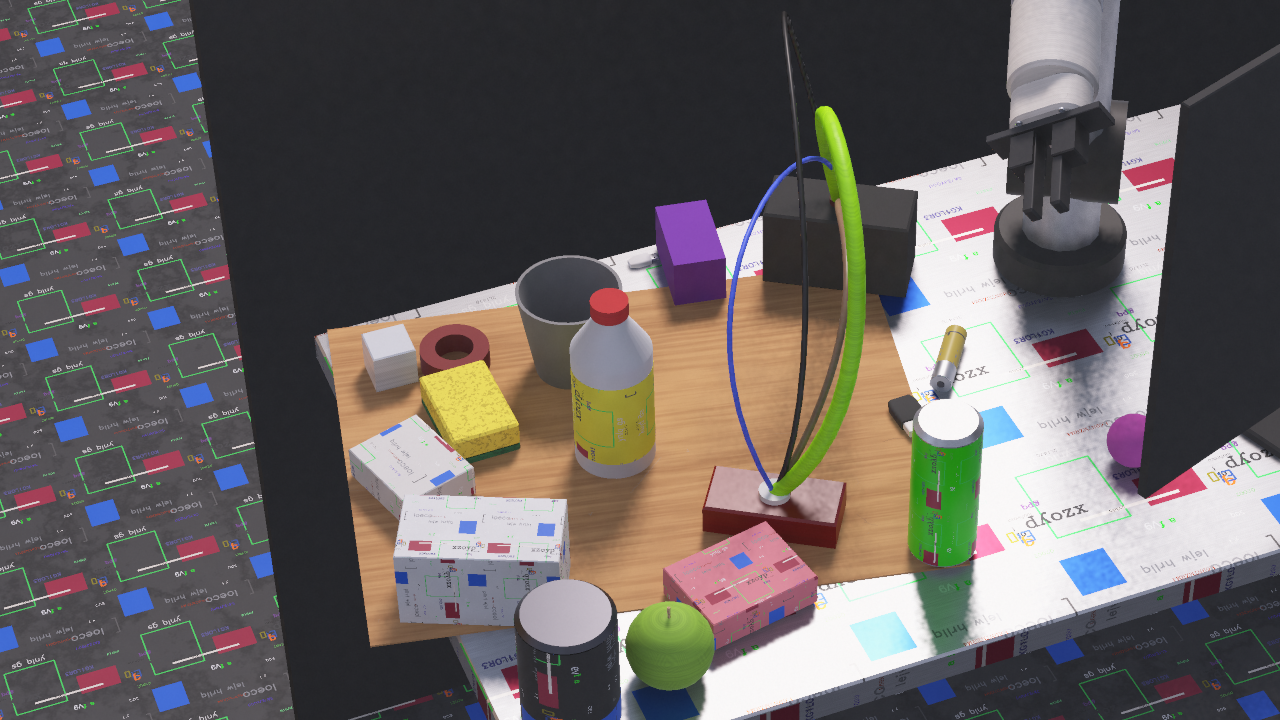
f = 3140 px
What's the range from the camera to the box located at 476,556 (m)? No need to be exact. 2.3m
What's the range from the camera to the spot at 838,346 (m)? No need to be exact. 2.4m
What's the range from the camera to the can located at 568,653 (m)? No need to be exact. 2.2m
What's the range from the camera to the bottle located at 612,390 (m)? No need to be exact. 2.4m
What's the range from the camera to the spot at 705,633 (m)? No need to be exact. 2.3m
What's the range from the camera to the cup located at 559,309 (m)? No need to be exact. 2.6m
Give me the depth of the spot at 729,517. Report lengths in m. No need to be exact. 2.4m
